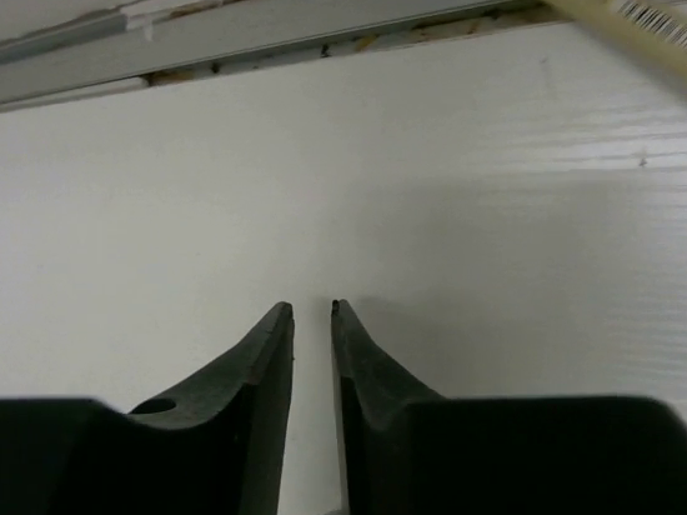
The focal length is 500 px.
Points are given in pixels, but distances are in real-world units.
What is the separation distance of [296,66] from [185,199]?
0.071 metres

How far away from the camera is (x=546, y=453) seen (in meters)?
0.032

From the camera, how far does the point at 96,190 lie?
0.225 metres

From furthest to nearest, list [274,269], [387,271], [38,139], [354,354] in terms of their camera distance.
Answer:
[38,139]
[274,269]
[387,271]
[354,354]

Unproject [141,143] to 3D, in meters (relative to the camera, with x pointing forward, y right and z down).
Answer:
(0.210, -0.088, -0.050)

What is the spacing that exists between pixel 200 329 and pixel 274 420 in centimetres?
11.3

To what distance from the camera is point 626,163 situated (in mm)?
131

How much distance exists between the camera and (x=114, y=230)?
0.221 metres

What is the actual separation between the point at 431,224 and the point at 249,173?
0.073 meters

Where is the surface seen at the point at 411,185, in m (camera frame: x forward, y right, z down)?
(0.158, 0.022, -0.023)

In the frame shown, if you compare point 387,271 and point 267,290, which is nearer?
point 387,271

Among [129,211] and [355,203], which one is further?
[129,211]

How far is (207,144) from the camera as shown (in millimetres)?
194

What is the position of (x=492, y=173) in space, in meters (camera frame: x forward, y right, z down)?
(0.146, 0.044, -0.025)

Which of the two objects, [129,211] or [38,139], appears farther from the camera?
[38,139]

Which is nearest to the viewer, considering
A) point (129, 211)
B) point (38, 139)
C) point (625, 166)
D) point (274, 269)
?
point (625, 166)

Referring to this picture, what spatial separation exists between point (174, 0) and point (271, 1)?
0.047 meters

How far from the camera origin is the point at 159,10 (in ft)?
0.654

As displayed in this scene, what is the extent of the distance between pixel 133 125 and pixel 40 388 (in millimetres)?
151

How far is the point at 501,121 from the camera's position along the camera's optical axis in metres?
0.144

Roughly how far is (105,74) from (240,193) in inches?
3.78

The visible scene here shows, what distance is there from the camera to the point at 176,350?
0.685 feet

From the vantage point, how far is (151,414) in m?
0.069
